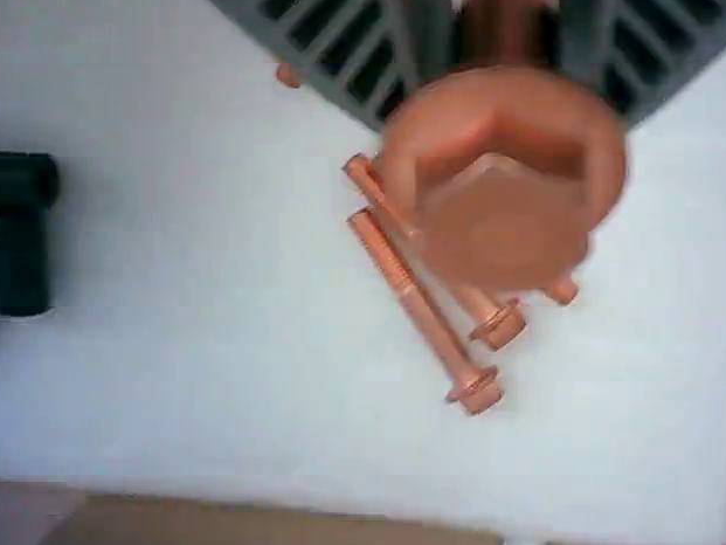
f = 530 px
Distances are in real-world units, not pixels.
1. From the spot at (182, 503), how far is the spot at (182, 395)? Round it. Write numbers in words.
Six centimetres
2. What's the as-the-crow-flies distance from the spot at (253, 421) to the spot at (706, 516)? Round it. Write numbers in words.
Twenty-eight centimetres
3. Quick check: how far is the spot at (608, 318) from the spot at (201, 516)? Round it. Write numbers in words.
Twenty-seven centimetres
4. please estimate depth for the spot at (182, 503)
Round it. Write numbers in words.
Twenty-nine centimetres
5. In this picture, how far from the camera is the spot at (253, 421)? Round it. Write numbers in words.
Thirty-one centimetres
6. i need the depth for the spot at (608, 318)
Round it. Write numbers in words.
Thirty-four centimetres
